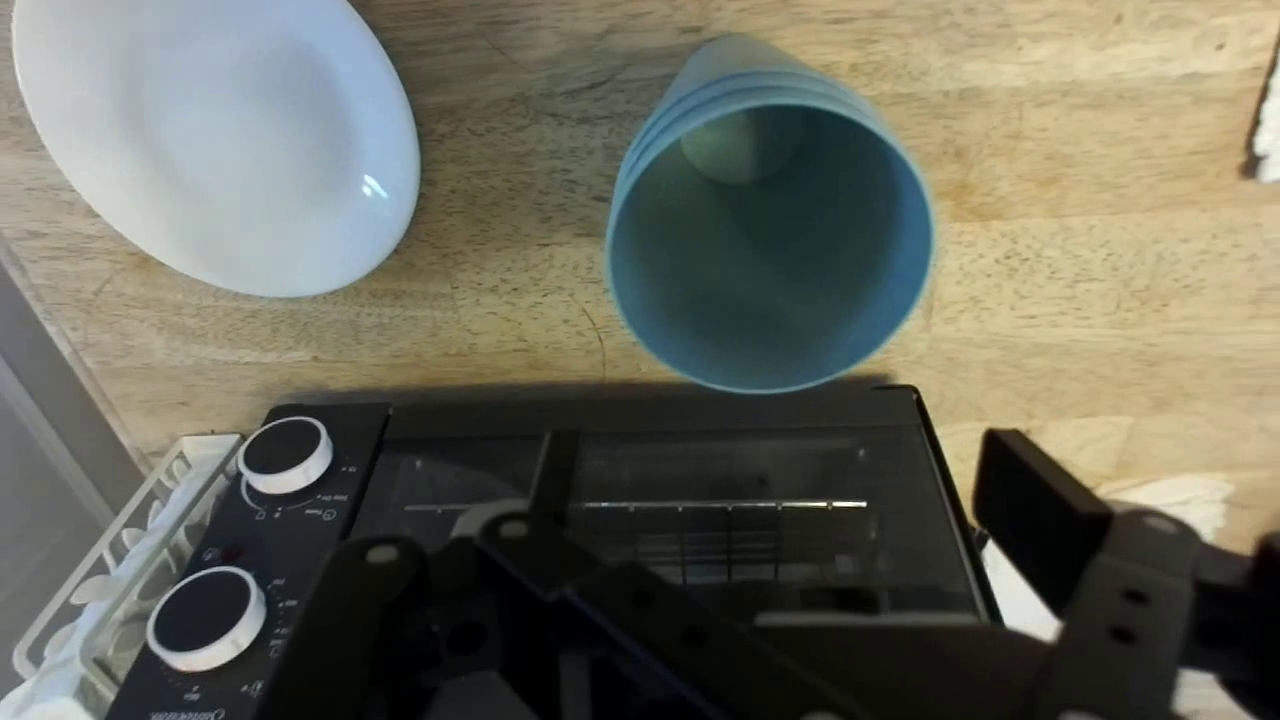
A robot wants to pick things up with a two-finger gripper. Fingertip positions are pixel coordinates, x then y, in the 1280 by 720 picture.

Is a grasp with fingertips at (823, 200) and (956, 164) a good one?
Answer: Yes

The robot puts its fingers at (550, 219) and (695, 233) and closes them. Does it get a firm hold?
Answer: Yes

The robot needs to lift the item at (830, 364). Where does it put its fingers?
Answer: [[616, 106], [939, 157]]

